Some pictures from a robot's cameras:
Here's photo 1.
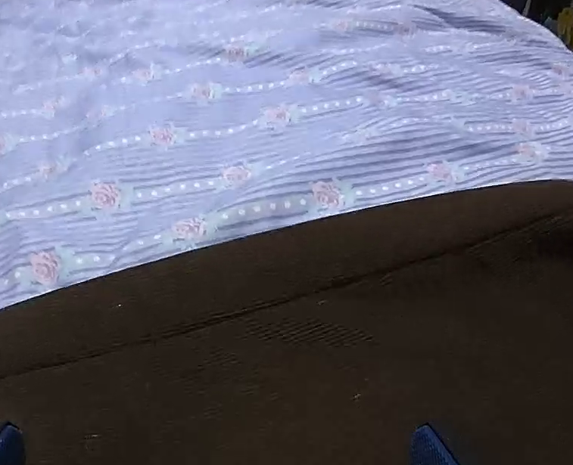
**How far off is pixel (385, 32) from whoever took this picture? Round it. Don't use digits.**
Forty-seven centimetres.

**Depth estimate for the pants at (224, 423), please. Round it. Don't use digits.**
Sixteen centimetres.

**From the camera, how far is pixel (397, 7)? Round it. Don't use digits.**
Fifty-two centimetres.

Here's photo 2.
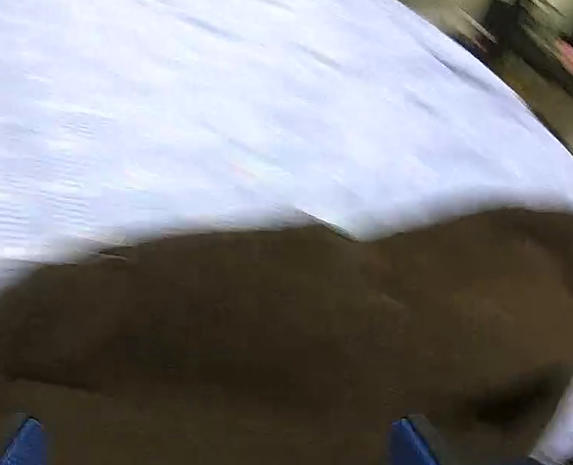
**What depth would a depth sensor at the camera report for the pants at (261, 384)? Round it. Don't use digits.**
Twenty-one centimetres.

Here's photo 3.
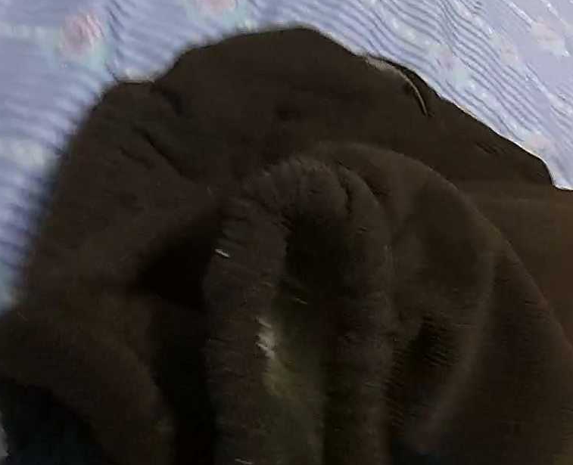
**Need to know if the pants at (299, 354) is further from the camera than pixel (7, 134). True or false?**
False.

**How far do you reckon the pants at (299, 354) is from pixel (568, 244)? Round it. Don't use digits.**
Thirteen centimetres.

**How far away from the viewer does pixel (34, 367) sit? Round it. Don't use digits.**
Eight centimetres.

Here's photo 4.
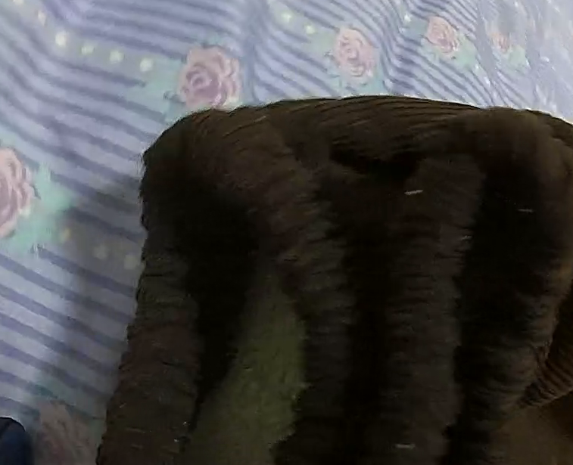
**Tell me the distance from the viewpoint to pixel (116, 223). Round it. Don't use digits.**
Ten centimetres.

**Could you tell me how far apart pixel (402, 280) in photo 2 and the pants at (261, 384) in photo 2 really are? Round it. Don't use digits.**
Twelve centimetres.

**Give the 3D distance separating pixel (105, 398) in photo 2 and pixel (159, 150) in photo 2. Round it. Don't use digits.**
Twenty-two centimetres.

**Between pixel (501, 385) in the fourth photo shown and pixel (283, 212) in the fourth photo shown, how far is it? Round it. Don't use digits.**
Four centimetres.

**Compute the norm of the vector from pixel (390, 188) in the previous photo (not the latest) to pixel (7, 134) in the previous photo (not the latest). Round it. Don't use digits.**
Fourteen centimetres.

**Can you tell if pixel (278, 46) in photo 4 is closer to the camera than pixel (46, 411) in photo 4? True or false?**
False.

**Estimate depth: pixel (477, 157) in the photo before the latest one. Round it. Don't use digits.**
Eighteen centimetres.

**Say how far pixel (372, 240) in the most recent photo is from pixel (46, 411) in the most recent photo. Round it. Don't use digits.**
Eight centimetres.

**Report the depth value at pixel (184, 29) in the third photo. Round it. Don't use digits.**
Eighteen centimetres.

